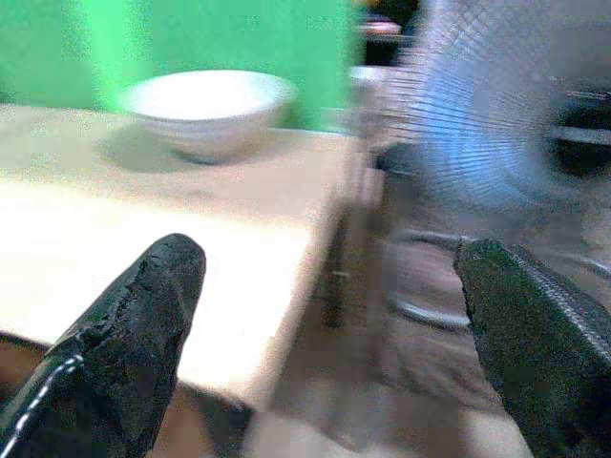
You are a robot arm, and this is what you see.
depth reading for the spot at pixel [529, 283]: 73mm.
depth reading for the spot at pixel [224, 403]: 200mm.
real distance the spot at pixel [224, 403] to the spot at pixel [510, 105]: 475mm.
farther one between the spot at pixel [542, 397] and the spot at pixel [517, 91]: The spot at pixel [517, 91].
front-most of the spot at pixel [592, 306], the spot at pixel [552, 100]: The spot at pixel [592, 306].
